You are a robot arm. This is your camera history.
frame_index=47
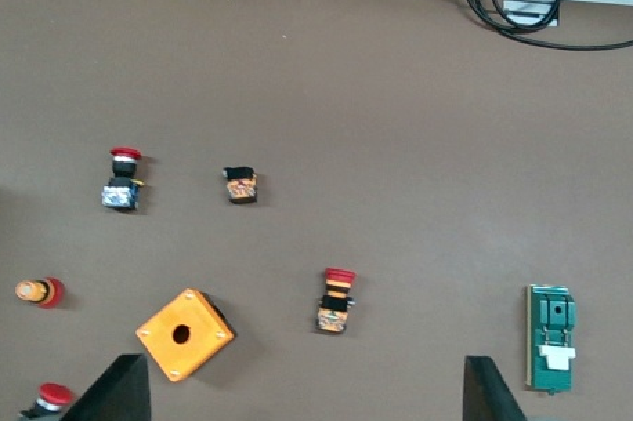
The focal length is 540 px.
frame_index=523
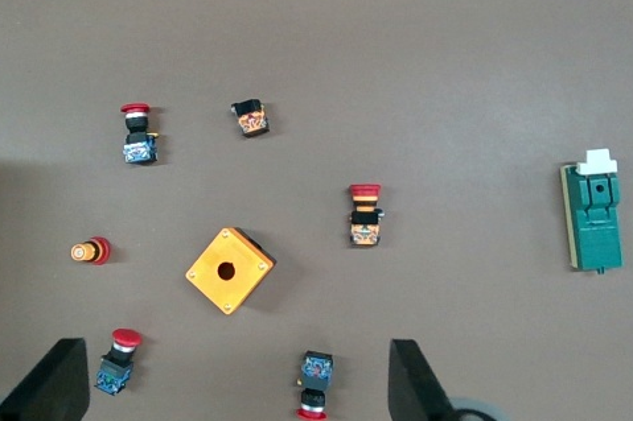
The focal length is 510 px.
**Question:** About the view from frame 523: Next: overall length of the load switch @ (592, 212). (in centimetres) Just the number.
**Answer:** 13.6

